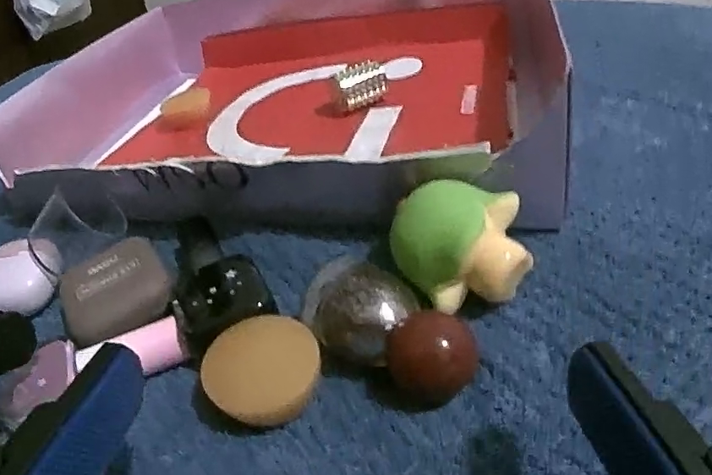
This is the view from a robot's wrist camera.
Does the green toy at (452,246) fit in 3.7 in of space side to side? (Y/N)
Y
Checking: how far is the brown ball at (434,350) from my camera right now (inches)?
5.5 in
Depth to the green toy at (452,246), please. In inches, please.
6.3 in
